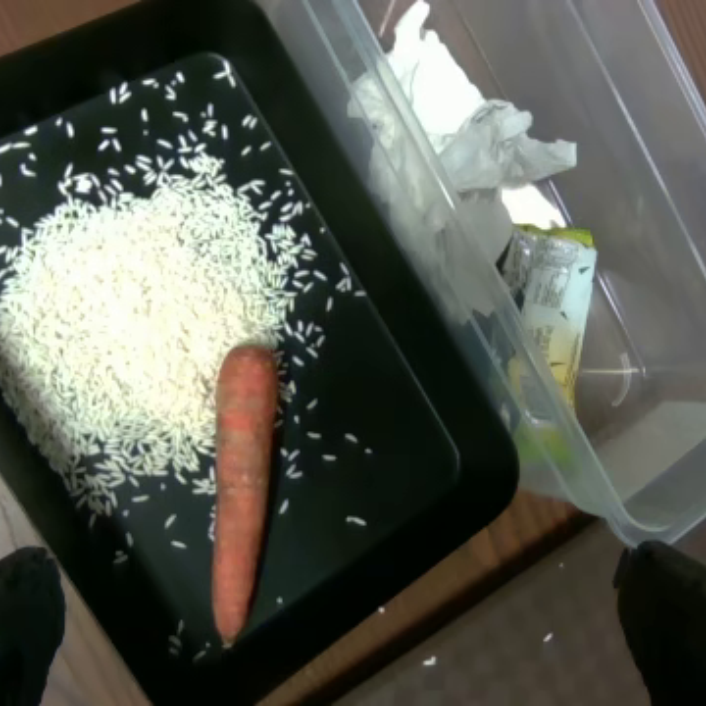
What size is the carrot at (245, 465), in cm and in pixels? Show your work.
Actual size ~ 12.7 cm
Edges: (242, 630), (248, 346)
Size in the image = sqrt((248 - 242)**2 + (630 - 346)**2) = 284 px
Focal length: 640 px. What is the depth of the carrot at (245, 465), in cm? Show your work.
Depth = focal length * actual size / size in the image = 640 * 12.7 / 284 = 28.6 cm
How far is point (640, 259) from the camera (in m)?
0.330
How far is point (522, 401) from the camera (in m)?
0.260
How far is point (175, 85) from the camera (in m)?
0.302
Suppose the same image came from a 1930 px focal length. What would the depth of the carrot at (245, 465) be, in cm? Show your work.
Depth = focal length * actual size / size in the image = 1930 * 12.7 / 284 = 86.3 cm
